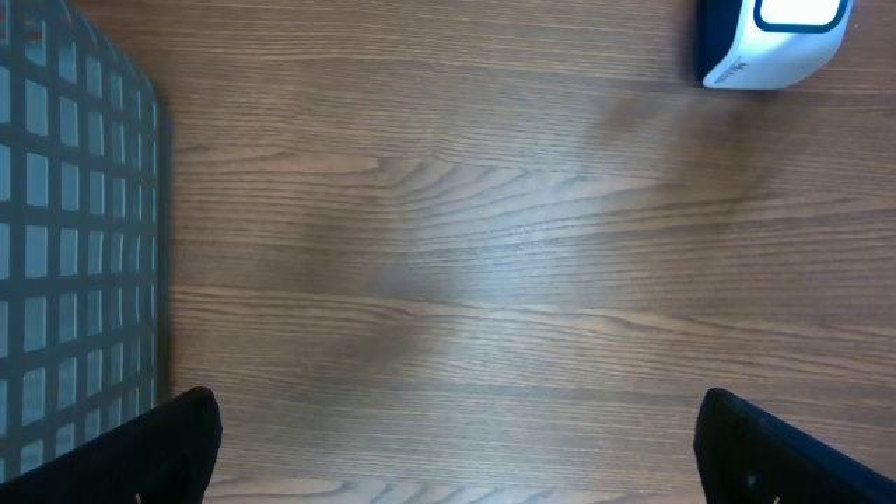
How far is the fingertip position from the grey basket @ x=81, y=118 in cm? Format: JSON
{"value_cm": 29.4}
